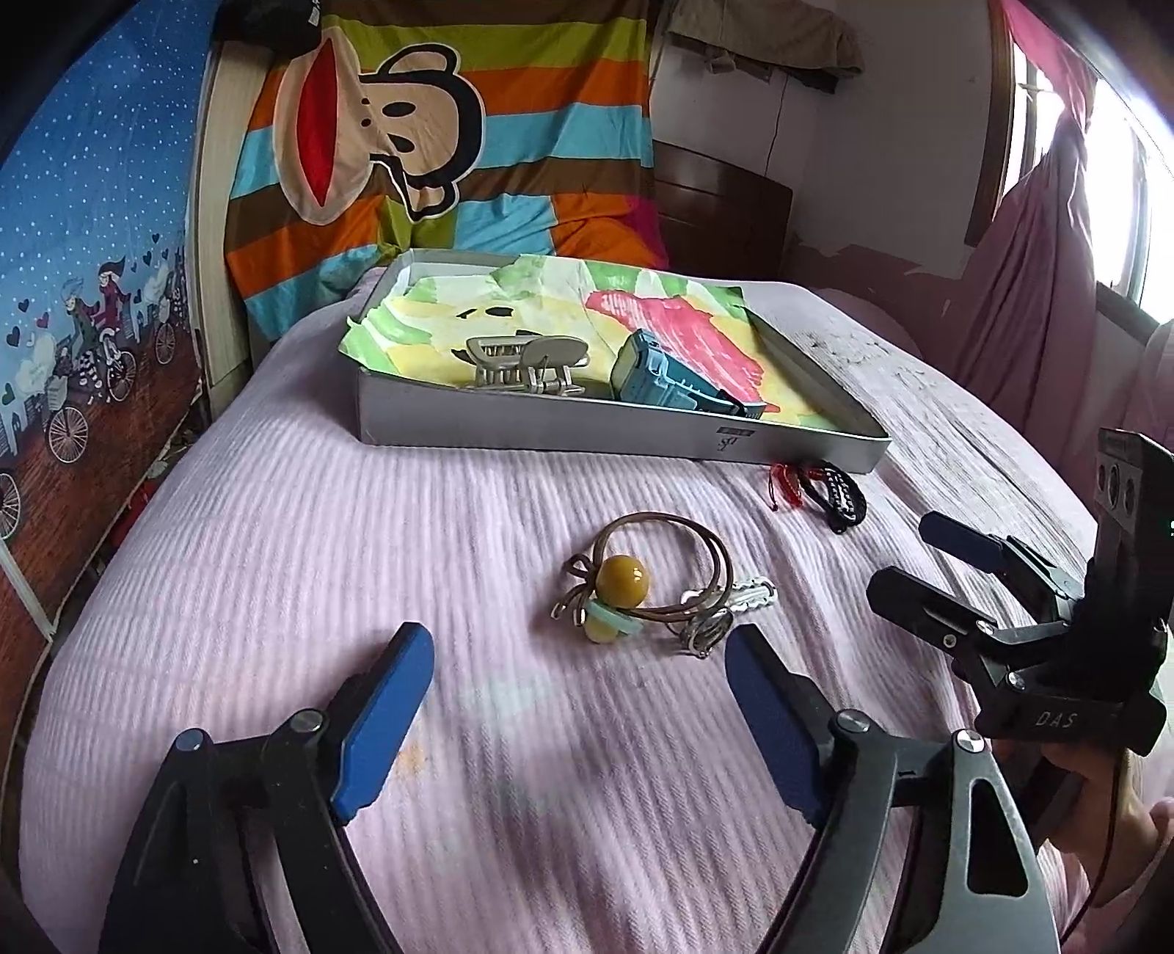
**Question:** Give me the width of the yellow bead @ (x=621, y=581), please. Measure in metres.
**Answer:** 0.017 meters

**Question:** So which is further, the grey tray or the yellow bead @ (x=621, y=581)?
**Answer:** The grey tray

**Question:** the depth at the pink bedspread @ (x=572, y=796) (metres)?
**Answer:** 0.100 meters

